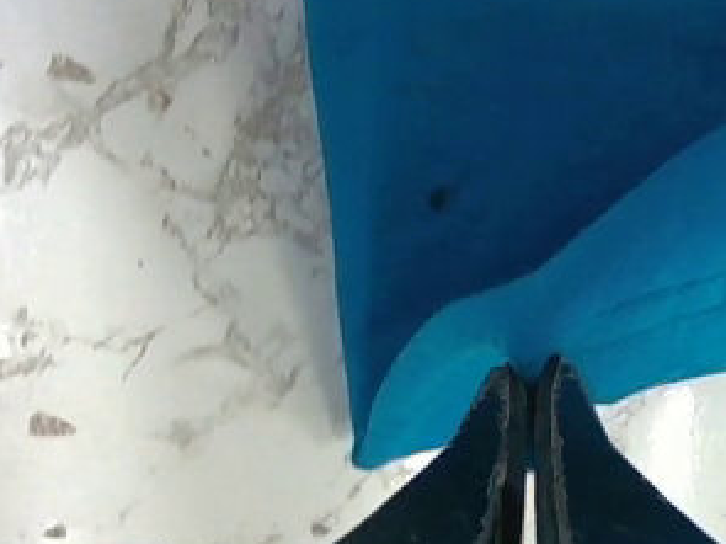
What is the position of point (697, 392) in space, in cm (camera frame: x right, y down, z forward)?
(11.0, 4.0, 30.6)

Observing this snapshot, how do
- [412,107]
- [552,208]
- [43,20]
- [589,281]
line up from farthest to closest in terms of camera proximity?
[552,208] → [412,107] → [43,20] → [589,281]

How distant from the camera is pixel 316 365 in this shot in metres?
0.266

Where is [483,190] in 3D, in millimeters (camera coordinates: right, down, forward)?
(31, -21, 248)

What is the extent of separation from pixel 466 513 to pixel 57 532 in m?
0.208

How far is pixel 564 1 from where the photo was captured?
0.228 meters

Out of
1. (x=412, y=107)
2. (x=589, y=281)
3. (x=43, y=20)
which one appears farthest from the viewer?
(x=412, y=107)

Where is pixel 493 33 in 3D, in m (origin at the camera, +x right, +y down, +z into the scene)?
(0.031, -0.057, 0.228)

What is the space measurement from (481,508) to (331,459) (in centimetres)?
19.7

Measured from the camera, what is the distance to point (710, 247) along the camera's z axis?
17.0cm

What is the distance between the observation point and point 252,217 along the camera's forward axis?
242mm

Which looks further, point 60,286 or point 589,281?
point 60,286

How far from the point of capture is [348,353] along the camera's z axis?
0.855 feet

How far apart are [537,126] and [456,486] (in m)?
0.163

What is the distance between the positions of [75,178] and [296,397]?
0.269 feet

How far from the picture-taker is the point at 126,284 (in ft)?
0.795

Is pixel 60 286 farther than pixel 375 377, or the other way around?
pixel 375 377

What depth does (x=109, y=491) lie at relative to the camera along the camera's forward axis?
26.9 cm

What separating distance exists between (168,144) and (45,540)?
0.114m

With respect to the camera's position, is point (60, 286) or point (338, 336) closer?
point (60, 286)

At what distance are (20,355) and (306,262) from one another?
0.069 metres

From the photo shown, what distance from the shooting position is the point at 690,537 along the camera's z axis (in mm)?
78

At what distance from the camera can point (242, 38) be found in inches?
8.72
